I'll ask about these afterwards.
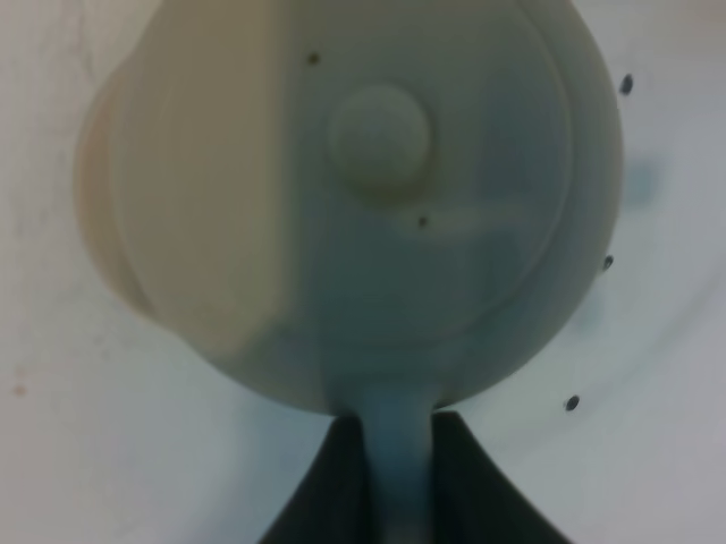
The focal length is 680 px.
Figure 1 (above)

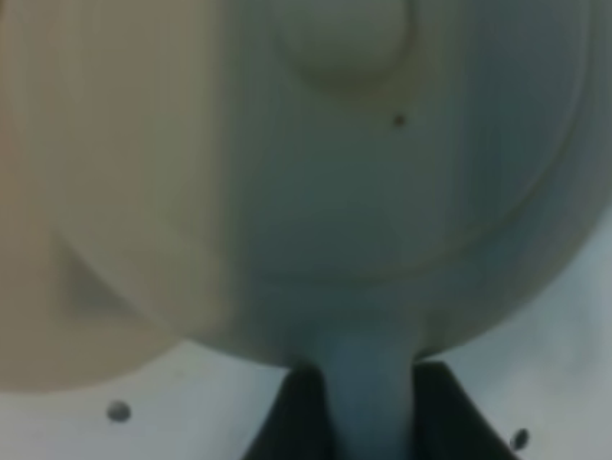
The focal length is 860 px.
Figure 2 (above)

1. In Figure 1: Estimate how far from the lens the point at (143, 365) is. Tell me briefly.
I'd estimate 9 in.
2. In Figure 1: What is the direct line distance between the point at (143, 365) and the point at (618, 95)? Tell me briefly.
Straight line: 8 in.
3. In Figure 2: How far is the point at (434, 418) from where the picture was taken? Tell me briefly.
Its depth is about 4 in.
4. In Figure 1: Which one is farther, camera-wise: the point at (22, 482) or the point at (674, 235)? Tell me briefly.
That would be the point at (674, 235).
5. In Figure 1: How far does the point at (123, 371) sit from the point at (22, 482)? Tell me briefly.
I'd say 2 in.
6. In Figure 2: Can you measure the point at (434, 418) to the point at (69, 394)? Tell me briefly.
approx 7 in
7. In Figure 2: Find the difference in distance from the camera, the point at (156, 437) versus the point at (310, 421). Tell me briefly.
Around 7 in deeper.
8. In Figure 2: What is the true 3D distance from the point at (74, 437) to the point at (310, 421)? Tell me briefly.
About 7 in apart.
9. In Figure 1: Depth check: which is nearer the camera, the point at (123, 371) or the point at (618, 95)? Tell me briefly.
The point at (123, 371) is nearer the lens.
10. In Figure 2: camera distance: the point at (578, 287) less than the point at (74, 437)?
no
